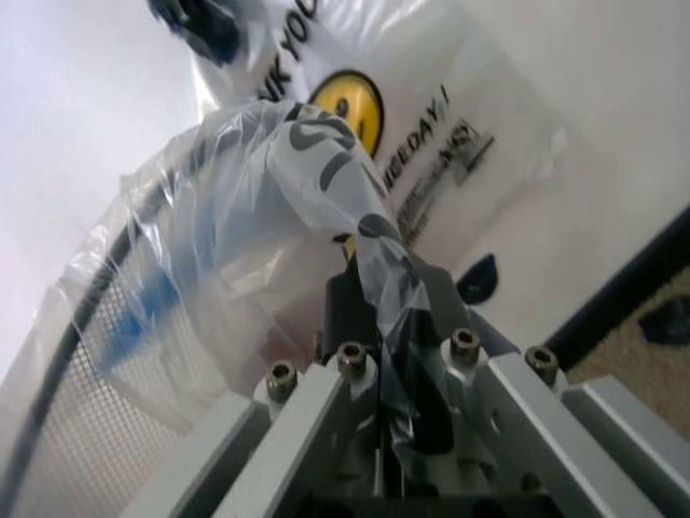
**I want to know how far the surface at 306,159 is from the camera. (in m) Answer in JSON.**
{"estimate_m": 0.134}

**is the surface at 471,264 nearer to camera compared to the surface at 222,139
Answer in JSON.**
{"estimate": false}

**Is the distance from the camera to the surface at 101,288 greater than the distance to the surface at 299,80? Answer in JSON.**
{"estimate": false}

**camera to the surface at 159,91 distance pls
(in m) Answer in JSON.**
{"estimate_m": 0.391}

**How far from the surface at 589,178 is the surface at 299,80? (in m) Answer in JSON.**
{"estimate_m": 0.334}

